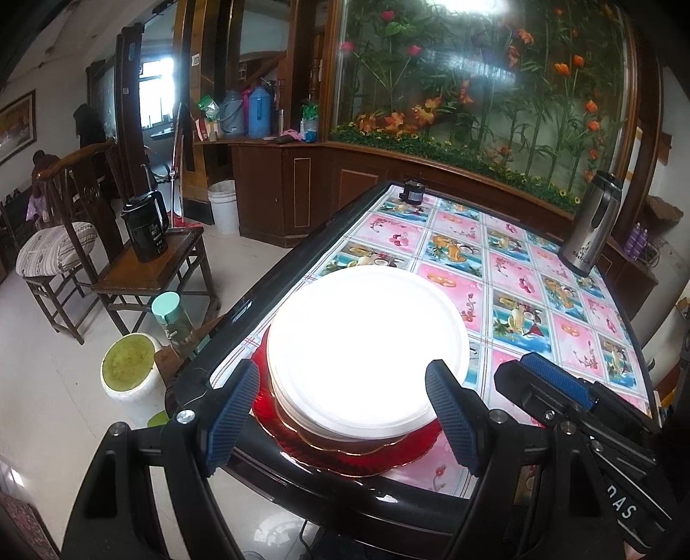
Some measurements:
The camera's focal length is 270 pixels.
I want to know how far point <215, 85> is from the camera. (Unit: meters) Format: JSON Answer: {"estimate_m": 1.404}
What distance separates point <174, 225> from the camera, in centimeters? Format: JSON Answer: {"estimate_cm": 192.3}
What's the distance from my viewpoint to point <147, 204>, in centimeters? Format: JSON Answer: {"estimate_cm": 74.8}
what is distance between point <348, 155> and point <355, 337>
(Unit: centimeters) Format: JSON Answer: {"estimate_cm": 145.5}
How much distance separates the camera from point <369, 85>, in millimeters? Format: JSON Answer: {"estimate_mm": 1162}
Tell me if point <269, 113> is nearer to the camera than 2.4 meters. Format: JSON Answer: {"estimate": true}
